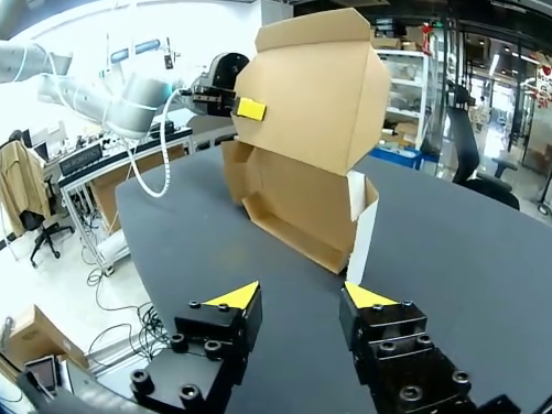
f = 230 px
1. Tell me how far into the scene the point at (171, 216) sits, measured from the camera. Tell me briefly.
The point at (171, 216) sits about 0.46 m away.
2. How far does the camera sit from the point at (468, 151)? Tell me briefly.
The camera is 1.09 m from the point at (468, 151).
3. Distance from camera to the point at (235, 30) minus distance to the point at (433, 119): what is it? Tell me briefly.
Estimated 0.78 m.
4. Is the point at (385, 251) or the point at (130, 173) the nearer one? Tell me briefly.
The point at (385, 251), it seems.
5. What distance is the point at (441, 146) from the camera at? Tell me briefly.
About 2.05 m from the camera.
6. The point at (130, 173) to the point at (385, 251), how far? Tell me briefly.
I'd say 1.48 m.
